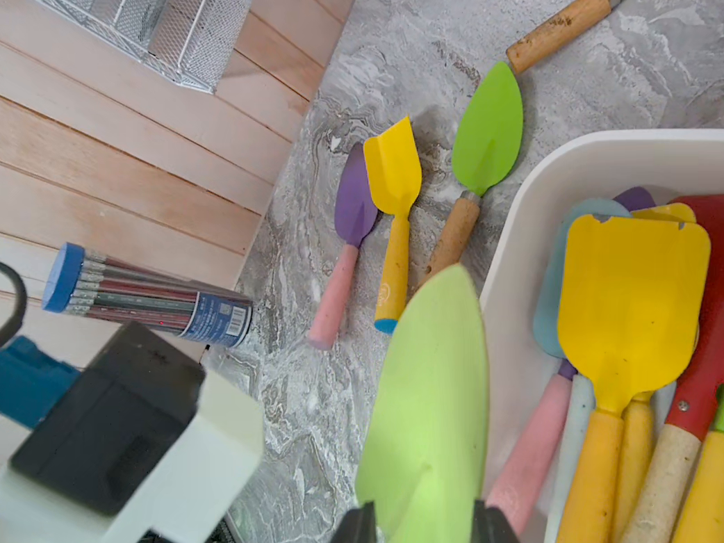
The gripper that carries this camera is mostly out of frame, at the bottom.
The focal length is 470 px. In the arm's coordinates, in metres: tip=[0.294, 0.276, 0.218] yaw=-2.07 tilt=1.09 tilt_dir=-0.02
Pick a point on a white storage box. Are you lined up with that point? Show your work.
White storage box: at (688, 137)
Where the gripper would land if lowered vertically: (677, 517)
Error right in the picture ≈ 0.046 m
Error up in the picture ≈ 0.154 m
Picture right, in the arm's axes = (cos(yaw), sin(yaw)) = (cos(-2.07), sin(-2.07)) = (-0.479, -0.878)
Picture up, in the arm's axes = (-sin(yaw), cos(yaw)) = (0.878, -0.479)
Move = error right × picture right + error up × picture up = 0.046 × (-0.479, -0.878) + 0.154 × (0.878, -0.479) = (0.113, -0.114) m
Goal = tip + move = (0.294, 0.276) + (0.113, -0.114) = (0.407, 0.162) m
Distance to move = √(0.113² + (-0.114)²) = 0.161 m
Lined up (within 0.02 m)? 0.161 ≥ 0.02, so no
